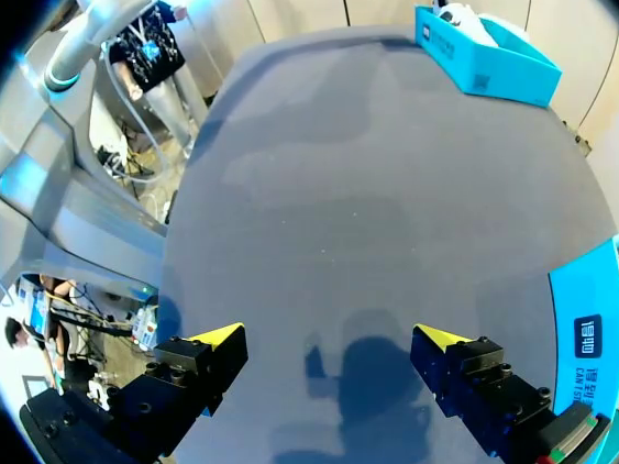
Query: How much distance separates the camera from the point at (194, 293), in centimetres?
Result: 33.0
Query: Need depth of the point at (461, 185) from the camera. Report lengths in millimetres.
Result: 287
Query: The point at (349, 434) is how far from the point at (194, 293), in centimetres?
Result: 30.5
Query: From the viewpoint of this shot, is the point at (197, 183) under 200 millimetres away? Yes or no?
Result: No.
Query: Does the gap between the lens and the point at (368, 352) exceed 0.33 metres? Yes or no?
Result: No.
